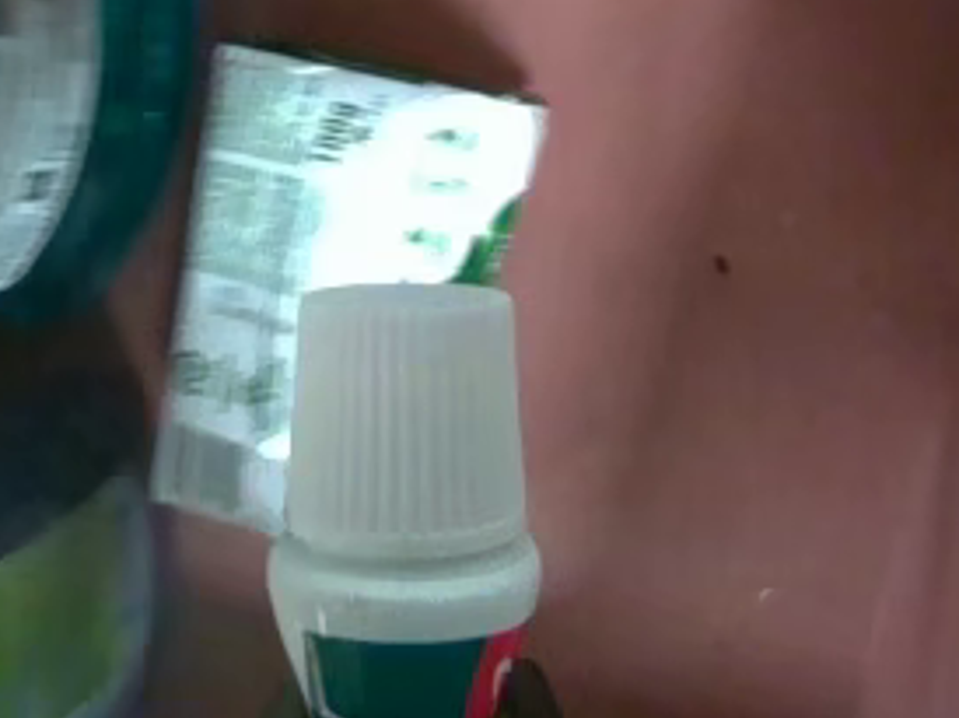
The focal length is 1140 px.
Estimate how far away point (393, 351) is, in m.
0.086
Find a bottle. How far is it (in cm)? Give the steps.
Location: (404, 569)
Edges: (278, 616), (526, 616)
Apparent size = 526 - 278 = 248 px
True size: about 1.8 cm
Depth = focal length * true size / apparent size = 1140 * 1.8 / 248 = 8.3 cm
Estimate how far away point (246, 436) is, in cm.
20.0
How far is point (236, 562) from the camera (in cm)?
24.4
